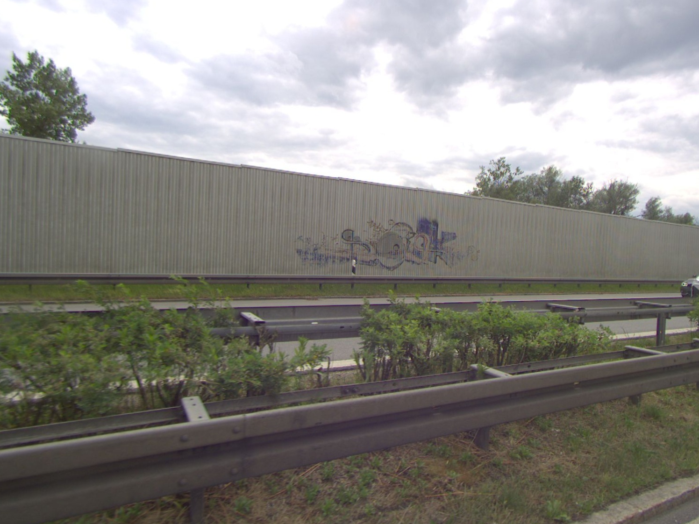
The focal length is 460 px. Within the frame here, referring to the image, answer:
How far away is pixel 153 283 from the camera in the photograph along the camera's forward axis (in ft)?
47.1

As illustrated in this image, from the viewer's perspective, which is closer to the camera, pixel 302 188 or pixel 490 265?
pixel 302 188

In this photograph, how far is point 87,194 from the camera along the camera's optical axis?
1467 centimetres

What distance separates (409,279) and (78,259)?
11.5 metres

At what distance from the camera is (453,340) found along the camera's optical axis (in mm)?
3707

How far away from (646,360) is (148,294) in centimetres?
1282

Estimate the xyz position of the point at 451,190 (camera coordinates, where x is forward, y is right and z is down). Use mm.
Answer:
(21881, 4899, -3276)

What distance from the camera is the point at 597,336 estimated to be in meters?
4.11

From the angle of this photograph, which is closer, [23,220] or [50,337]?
[50,337]

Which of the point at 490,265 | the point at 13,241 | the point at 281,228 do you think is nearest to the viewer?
the point at 13,241

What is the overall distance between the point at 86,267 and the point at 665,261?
3534 centimetres

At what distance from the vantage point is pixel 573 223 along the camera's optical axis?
2660 centimetres

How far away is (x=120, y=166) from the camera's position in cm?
1508

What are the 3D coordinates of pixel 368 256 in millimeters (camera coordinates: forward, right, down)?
(19792, 824, -218)

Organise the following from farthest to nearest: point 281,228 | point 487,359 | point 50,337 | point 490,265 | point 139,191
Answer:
point 490,265
point 281,228
point 139,191
point 487,359
point 50,337

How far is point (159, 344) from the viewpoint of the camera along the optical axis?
8.86ft

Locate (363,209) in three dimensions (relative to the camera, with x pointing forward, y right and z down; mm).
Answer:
(19528, 611, -2122)

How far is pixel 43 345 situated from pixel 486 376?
108 inches

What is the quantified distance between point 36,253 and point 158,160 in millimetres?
4522

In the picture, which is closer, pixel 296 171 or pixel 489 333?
pixel 489 333

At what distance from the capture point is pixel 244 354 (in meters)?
2.60

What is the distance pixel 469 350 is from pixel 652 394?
2.19 metres

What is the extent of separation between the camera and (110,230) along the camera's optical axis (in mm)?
15036
